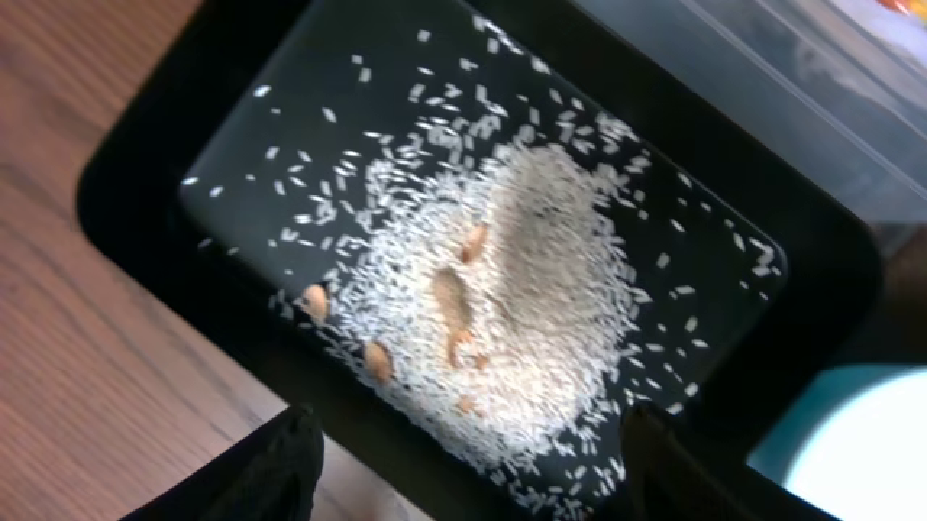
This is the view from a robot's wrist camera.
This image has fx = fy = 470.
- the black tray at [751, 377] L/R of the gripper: right
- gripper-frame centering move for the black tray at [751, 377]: right by 0.119 m; down by 0.057 m
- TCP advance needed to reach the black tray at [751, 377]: 0.083 m
